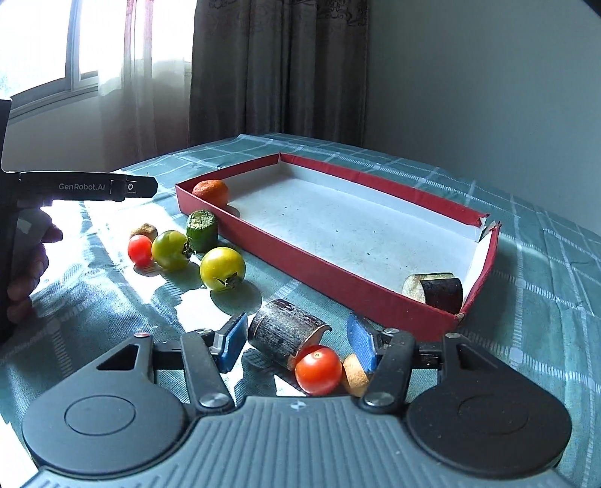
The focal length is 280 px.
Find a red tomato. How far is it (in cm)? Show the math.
Pixel: (318, 370)
Endpoints: (293, 370), (343, 370)
Size in the image = 343 - 293 = 50 px
Physical size ≈ 2.5 cm
Depth = focal length · physical size / size in the image = 280 · 2.5 / 50 = 14.0 cm
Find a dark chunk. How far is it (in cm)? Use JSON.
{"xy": [436, 291], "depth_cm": 16.5}
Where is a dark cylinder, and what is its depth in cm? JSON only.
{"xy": [282, 334], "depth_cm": 14.1}
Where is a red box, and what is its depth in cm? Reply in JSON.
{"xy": [338, 276], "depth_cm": 18.4}
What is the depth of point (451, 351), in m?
0.074
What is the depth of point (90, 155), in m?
0.714
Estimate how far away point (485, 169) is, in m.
0.909
